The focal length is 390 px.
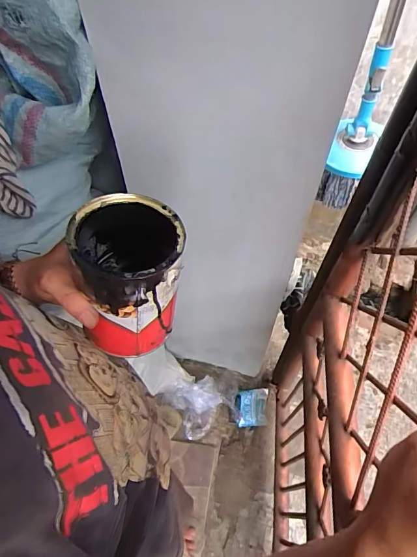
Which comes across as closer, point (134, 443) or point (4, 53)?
point (134, 443)

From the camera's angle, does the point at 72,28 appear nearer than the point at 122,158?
Yes

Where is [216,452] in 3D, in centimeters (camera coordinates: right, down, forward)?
(2.7, 57.9, 130.0)

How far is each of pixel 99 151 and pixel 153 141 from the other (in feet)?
0.526

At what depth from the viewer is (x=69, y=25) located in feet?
1.533

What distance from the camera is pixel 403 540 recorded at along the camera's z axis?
18.4cm

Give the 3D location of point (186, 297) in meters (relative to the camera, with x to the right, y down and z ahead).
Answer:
(-0.058, 0.049, 1.033)

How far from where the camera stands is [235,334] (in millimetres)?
1156

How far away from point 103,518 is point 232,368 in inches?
45.75

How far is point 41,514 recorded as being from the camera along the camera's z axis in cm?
21.4

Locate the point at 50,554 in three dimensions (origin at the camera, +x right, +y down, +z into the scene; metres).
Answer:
(-0.085, 0.149, 0.211)

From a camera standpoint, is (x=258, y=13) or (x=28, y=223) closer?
(x=258, y=13)

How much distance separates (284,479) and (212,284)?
671mm

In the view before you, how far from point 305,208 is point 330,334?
24.3cm

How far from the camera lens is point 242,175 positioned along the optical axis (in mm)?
658

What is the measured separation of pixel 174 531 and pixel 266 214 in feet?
1.700

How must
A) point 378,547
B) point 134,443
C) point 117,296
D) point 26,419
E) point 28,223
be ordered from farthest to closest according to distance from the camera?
point 28,223, point 134,443, point 117,296, point 26,419, point 378,547

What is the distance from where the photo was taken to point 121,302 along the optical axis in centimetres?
33.0

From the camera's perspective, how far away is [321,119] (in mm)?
559

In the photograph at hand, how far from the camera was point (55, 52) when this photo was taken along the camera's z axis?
1.657 ft

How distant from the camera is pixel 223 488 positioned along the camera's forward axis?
129.8 cm

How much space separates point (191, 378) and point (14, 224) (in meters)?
0.908

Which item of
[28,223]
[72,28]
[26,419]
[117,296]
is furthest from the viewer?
[28,223]
